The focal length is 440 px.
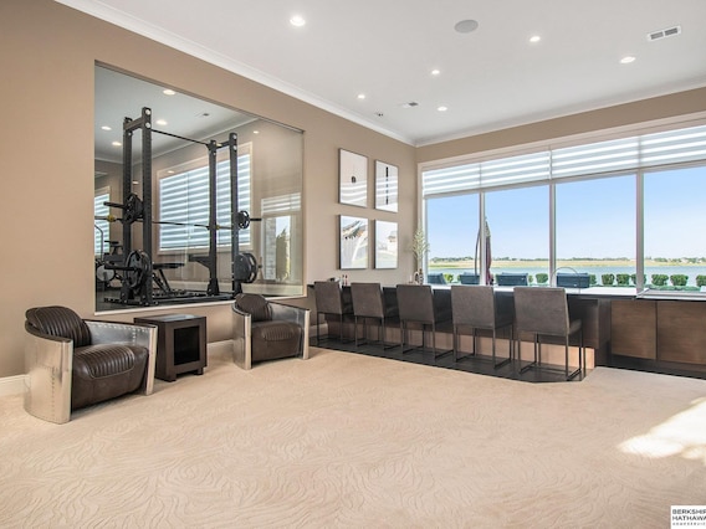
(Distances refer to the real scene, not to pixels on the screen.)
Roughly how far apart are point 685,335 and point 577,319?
3.48ft

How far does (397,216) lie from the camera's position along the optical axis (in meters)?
8.47

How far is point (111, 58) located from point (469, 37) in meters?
3.79

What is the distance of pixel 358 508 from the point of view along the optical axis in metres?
2.07

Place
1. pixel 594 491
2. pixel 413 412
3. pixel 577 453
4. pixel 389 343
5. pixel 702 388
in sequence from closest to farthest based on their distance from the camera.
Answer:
pixel 594 491, pixel 577 453, pixel 413 412, pixel 702 388, pixel 389 343

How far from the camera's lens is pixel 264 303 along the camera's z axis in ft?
18.3

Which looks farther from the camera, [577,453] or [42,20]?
[42,20]

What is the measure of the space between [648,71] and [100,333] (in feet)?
23.2

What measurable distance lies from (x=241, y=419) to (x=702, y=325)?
4537mm

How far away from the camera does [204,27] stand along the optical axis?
475 cm

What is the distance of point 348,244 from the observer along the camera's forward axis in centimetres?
733

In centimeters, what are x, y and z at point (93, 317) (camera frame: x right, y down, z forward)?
(-258, 53, 445)

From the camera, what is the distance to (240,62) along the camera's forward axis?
18.3ft

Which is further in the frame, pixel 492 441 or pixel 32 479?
pixel 492 441

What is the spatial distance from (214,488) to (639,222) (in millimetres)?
6823

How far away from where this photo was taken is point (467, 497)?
214 centimetres

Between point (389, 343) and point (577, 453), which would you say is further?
point (389, 343)

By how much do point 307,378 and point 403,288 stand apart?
1.69 meters

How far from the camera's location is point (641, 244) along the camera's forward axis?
256 inches

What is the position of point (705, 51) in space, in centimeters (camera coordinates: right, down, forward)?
(416, -251, 510)

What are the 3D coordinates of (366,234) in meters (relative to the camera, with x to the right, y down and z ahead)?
(0.23, -0.54, 7.73)

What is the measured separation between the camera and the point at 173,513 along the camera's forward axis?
205cm

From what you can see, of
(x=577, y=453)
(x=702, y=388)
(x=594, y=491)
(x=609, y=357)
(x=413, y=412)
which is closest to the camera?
(x=594, y=491)
